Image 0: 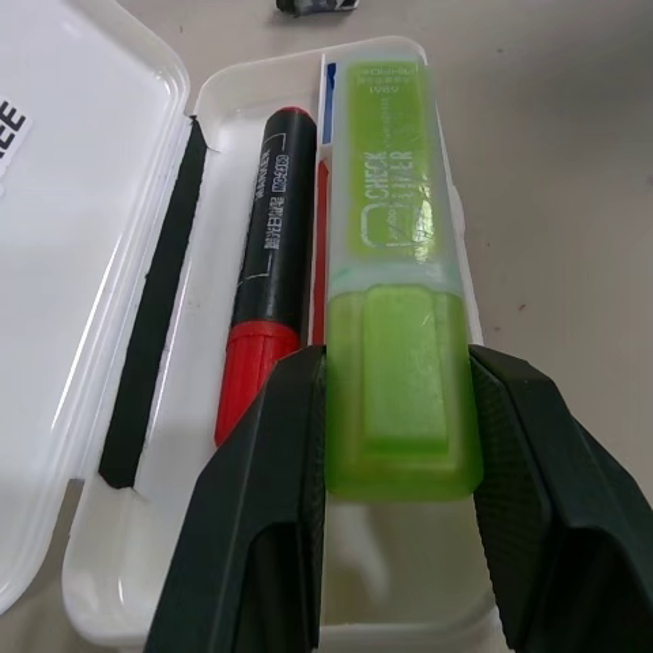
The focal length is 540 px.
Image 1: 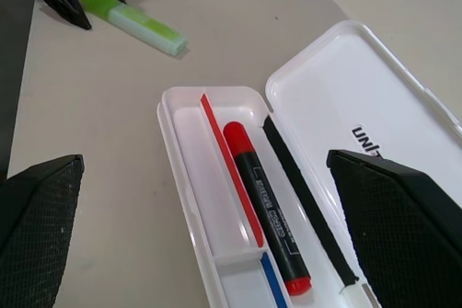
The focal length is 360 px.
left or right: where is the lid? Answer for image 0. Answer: left
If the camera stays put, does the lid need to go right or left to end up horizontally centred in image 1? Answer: left
